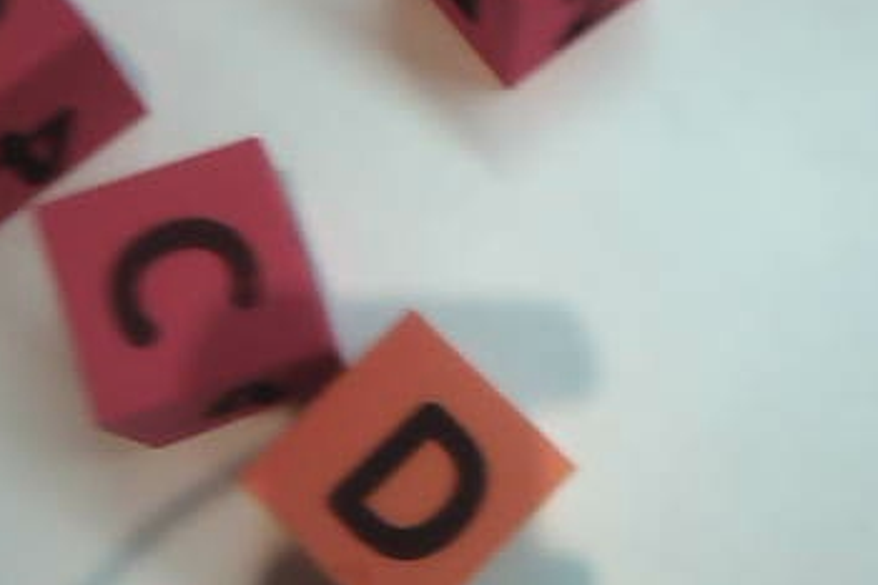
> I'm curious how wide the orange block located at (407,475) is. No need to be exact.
51 millimeters
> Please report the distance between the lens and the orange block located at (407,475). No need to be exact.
236 millimeters
